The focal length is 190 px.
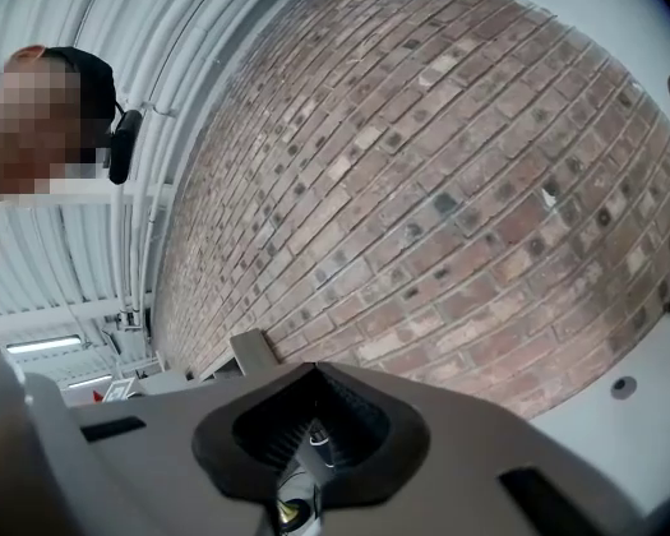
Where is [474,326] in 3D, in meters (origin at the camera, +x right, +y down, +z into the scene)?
(0.274, 0.112, 0.335)

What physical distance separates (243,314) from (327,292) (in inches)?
16.79

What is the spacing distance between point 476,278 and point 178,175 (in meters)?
1.721

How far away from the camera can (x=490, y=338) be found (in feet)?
1.045

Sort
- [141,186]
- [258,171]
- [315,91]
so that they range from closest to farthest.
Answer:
[315,91]
[258,171]
[141,186]

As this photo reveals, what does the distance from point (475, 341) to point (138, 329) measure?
380.3 centimetres

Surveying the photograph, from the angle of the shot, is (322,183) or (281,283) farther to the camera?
(281,283)

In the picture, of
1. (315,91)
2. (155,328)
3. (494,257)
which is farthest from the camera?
(155,328)

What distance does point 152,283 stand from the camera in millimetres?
1783

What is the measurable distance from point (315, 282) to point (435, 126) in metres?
0.460

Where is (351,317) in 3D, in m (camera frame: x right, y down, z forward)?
(0.042, 0.120, 0.468)

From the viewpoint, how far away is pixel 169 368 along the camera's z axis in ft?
6.204

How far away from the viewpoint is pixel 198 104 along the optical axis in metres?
0.763

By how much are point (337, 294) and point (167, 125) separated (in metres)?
1.304

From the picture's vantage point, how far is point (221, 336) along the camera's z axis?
2.781ft

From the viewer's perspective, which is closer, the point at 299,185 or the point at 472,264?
the point at 472,264

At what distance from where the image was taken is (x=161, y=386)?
994mm

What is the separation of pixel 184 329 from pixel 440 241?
1681 mm

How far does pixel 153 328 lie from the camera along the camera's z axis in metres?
2.157

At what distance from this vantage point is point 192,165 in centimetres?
91.7

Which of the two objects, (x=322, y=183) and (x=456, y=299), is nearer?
(x=456, y=299)

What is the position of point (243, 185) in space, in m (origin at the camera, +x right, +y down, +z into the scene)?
(-0.340, -0.313, 0.648)

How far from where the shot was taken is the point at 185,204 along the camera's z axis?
98.1cm
